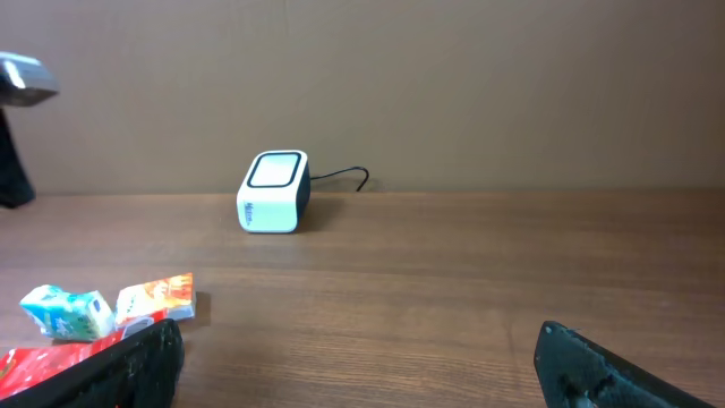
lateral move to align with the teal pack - Left by 26.5 cm
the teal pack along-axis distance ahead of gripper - 18.7 cm
